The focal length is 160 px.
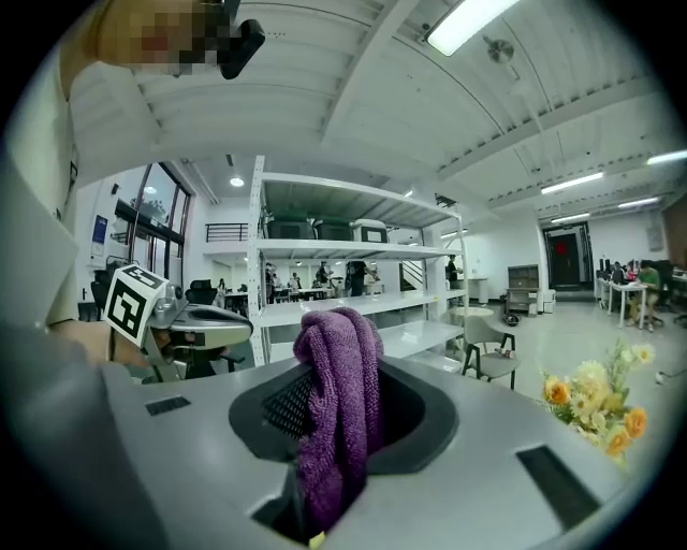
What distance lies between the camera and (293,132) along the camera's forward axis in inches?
53.30

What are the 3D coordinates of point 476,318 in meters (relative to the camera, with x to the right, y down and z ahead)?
(1.291, 0.437, 1.327)

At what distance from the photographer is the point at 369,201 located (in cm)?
127.0

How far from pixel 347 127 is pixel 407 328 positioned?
237.0 cm

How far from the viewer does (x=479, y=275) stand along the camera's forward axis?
13.308 feet

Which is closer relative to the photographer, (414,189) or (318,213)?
(318,213)

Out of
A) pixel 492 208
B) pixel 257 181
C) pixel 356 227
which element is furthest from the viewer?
pixel 492 208

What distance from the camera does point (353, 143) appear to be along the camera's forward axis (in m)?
1.633

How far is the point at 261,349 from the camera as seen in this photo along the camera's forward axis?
777 millimetres

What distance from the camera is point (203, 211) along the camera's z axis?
510.9 cm

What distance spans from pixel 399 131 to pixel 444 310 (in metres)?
2.344

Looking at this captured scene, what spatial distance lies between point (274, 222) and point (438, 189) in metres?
2.623

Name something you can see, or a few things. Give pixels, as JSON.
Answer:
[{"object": "cloth", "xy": [337, 413]}]

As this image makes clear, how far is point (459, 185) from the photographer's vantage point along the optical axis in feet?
8.126

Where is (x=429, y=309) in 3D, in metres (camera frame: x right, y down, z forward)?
(1.135, 0.480, 2.024)

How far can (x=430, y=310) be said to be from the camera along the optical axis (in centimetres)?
200.9

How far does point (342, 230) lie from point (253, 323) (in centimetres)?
84.2
